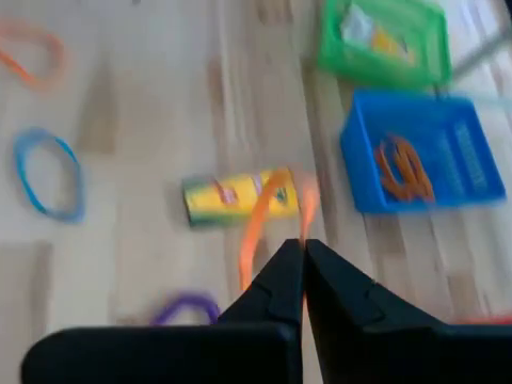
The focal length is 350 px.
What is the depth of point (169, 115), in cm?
30.9
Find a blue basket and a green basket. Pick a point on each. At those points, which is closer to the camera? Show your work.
Blue basket: at (435, 122), depth ~ 38.6 cm
Green basket: at (412, 19), depth ~ 43.2 cm
Comparison: 38.6 < 43.2
Answer: blue basket
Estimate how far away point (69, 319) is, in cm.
23.5
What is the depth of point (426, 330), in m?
0.038
